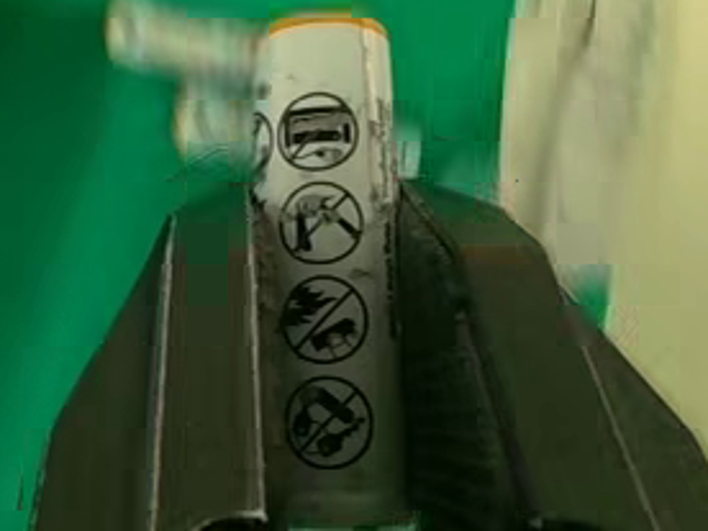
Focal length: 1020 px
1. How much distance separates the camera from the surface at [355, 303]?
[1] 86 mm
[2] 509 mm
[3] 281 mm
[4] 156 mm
[1]
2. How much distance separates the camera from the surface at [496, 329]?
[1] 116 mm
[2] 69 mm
[2]
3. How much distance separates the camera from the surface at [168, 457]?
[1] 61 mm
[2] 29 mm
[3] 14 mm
[1]
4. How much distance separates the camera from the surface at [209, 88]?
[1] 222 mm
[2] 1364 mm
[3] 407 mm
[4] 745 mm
[1]
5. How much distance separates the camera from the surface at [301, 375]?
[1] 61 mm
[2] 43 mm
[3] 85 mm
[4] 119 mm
[3]
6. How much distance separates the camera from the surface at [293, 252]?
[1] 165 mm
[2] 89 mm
[2]
